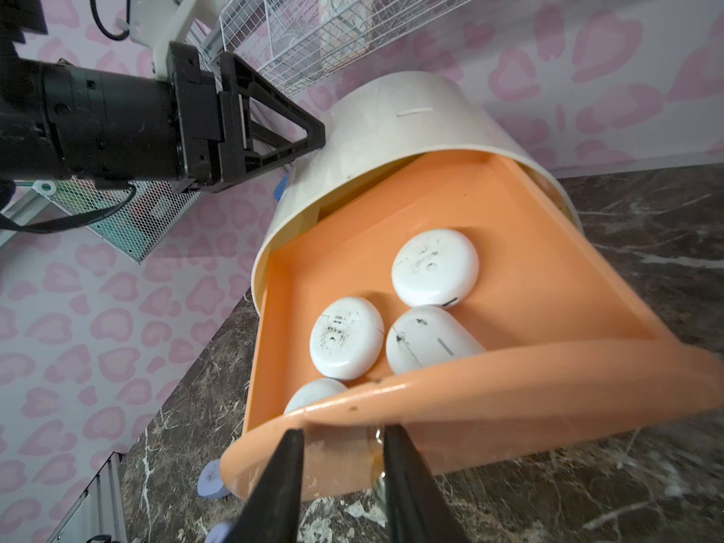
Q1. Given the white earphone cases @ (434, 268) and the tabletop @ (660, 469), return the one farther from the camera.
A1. The tabletop.

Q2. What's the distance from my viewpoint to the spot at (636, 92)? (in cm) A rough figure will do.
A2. 36 cm.

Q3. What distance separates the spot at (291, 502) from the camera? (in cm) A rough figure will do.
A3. 7 cm.

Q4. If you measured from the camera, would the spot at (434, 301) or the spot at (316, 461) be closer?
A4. The spot at (316, 461).

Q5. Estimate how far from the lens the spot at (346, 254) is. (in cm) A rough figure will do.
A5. 24 cm.

